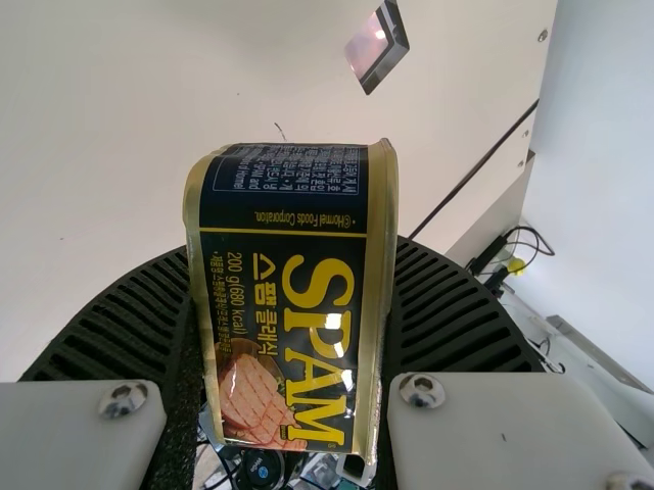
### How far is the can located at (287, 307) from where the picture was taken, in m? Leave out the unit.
0.097

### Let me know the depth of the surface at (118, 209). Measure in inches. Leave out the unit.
9.2

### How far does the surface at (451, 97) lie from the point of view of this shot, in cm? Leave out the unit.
41.5

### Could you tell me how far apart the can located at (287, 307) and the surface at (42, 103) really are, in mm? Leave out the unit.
156

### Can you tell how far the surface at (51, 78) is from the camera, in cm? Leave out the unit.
16.8

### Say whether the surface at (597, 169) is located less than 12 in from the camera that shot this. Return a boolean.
false

